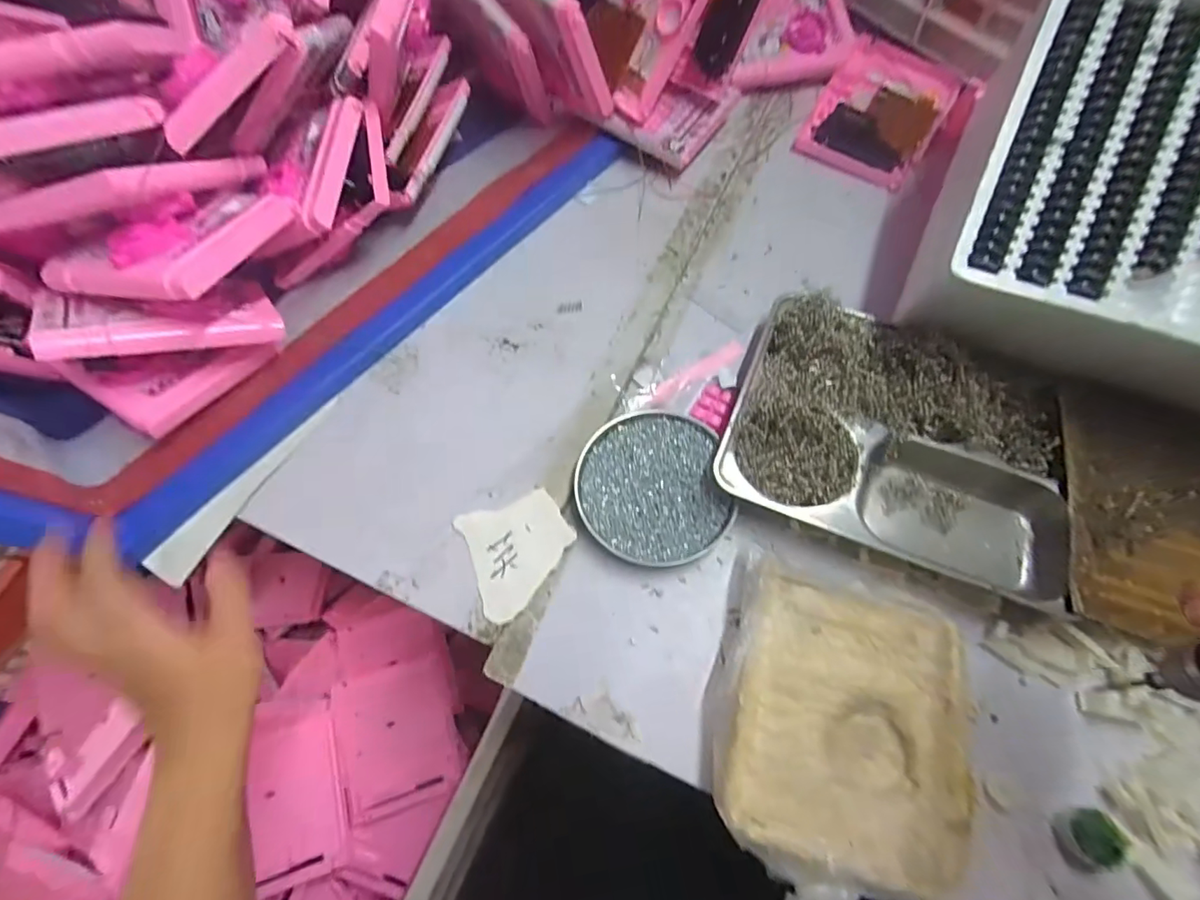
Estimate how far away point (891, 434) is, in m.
0.417
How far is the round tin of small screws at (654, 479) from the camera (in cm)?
45.7
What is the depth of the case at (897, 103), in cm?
62.3
